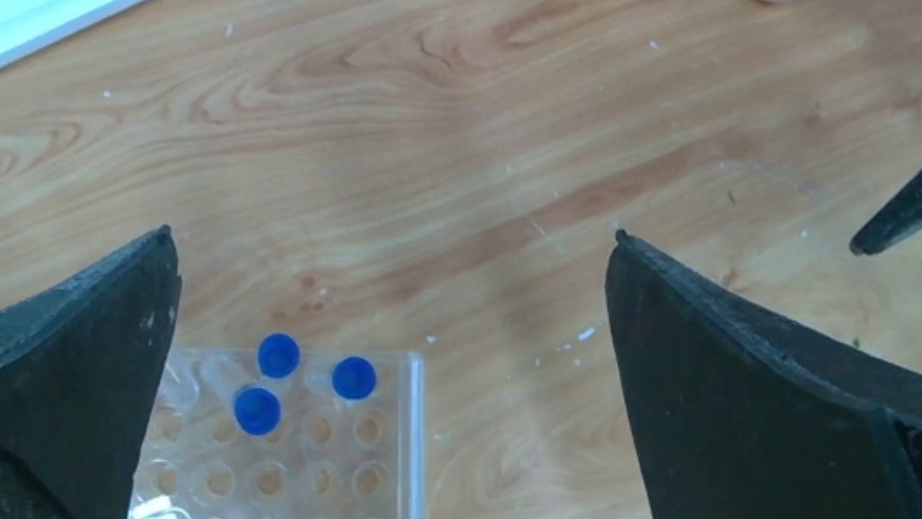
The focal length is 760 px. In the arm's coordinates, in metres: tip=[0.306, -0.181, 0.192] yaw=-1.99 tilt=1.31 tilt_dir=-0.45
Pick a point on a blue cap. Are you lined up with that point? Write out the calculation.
Blue cap: pixel (354, 378)
Going straight down, the gripper lands at: (344, 375)
Gap right in the picture: about -0.001 m
Gap up in the picture: about -0.012 m
Picture right, in the arm's axes = (cos(yaw), sin(yaw)) = (cos(-1.99), sin(-1.99)) = (-0.407, -0.913)
Picture up, in the arm's axes = (-sin(yaw), cos(yaw)) = (0.913, -0.407)
Move = gap right * picture right + gap up * picture up = -0.001 * (-0.407, -0.913) + (-0.012) * (0.913, -0.407) = (-0.011, 0.006) m
Goal = tip + move = (0.306, -0.181) + (-0.011, 0.006) = (0.295, -0.175) m
Distance to move = sqrt((-0.011)^2 + 0.006^2) = 0.013 m
Lined up (within 0.02 m)? 0.013 < 0.02, so yes
